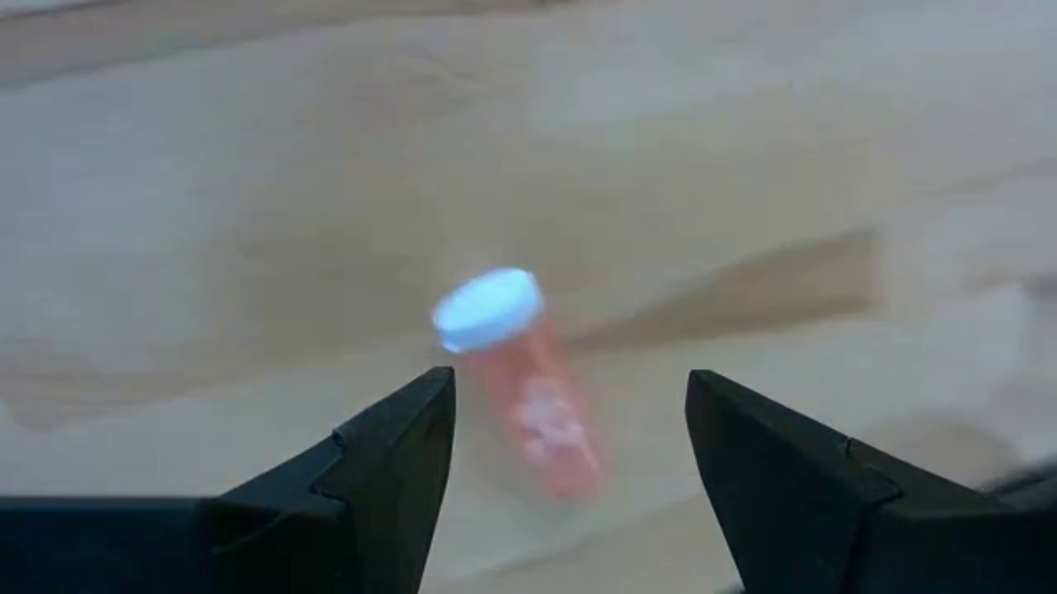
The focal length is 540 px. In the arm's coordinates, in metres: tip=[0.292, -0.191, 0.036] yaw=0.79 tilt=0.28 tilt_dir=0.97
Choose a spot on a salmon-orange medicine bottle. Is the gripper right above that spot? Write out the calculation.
Salmon-orange medicine bottle: at (537, 396)
Spot straight below the gripper: (529, 329)
Offset right in the picture ~ 0.005 m
Offset up in the picture ~ -0.026 m
Picture right, in the arm's axes = (cos(yaw), sin(yaw)) = (cos(0.79), sin(0.79)) = (0.704, 0.710)
Picture up, in the arm's axes = (-sin(yaw), cos(yaw)) = (-0.710, 0.704)
Move = offset right * picture right + offset up * picture up = 0.005 * (0.704, 0.710) + (-0.026) * (-0.710, 0.704) = (0.022, -0.015) m
New position = tip + move = (0.292, -0.191) + (0.022, -0.015) = (0.314, -0.206) m
Distance to move = sqrt(0.022**2 + (-0.015)**2) = 0.027 m
Lined up (within 0.02 m)? 0.027 >= 0.02, so no
